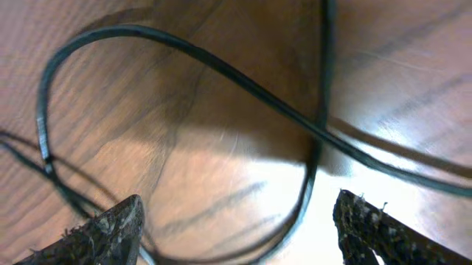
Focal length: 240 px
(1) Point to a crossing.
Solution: (317,136)
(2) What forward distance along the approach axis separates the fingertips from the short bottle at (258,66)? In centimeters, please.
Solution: I don't see any short bottle in this image.
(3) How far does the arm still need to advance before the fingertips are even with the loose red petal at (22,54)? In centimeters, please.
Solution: I don't see a loose red petal.
